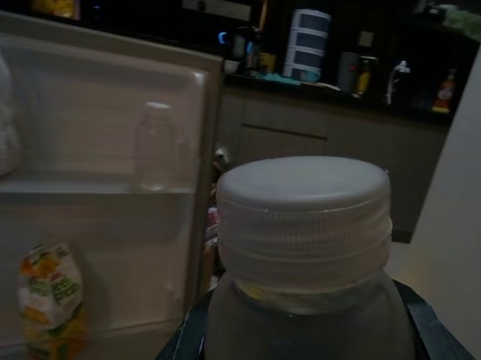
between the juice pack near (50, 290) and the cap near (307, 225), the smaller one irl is the cap.
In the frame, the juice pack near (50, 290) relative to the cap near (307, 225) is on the left.
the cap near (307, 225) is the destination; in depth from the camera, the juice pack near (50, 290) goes closer
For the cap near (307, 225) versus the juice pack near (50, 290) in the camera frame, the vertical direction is up.
